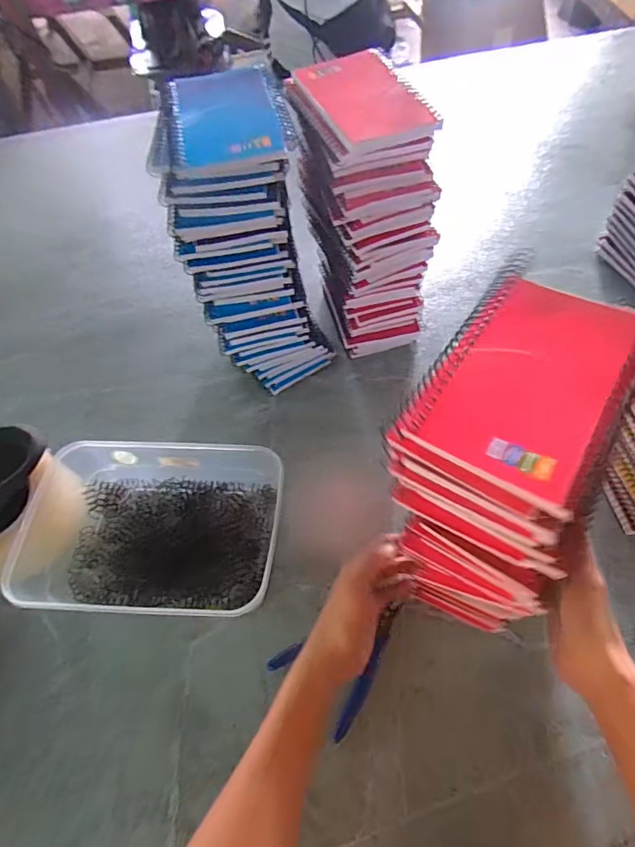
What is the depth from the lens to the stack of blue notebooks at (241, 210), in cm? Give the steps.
Edges: (207, 74), (270, 393)
True size parallel to the image plane ≈ 34.4 cm
Size in pixels = √((270 − 207)² + (393 − 74)²) = 325 px
Focal length ≈ 480 px
Distance = focal length × true size ÷ size in pixels = 480 × 34.4 ÷ 325 = 50.8 cm
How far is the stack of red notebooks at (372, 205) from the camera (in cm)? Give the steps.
Edges: (354, 53), (401, 345)
True size parallel to the image plane ≈ 32.0 cm
Size in pixels = √((401 − 354)² + (345 − 53)²) = 296 px
Distance = focal length × true size ÷ size in pixels = 480 × 32.0 ÷ 296 = 51.9 cm
